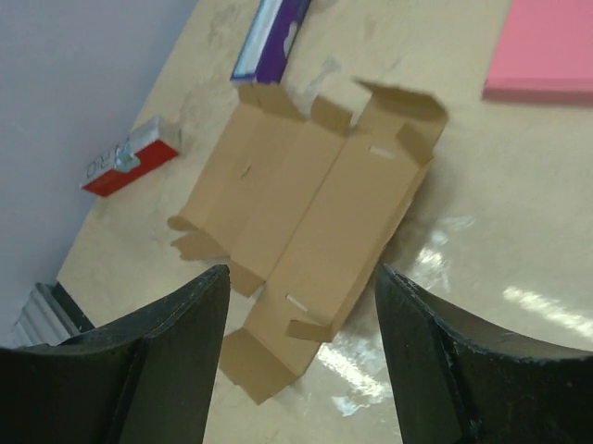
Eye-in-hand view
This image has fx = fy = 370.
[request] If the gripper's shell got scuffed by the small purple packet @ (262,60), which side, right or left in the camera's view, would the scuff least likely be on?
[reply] right
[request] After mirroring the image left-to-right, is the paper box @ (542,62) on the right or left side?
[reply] left
